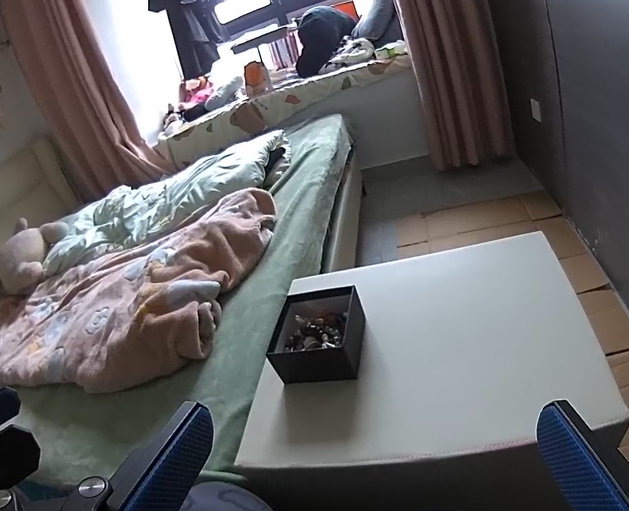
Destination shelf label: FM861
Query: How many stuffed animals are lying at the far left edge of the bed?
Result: One stuffed animal
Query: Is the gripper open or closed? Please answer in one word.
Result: Open
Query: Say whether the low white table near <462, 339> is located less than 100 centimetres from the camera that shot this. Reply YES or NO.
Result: YES
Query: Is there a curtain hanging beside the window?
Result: Yes, there is.
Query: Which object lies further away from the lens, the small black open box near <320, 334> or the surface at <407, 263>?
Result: The surface at <407, 263>
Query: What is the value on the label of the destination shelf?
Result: FM861
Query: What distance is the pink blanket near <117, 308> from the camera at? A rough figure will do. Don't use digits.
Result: Sixty-eight centimetres
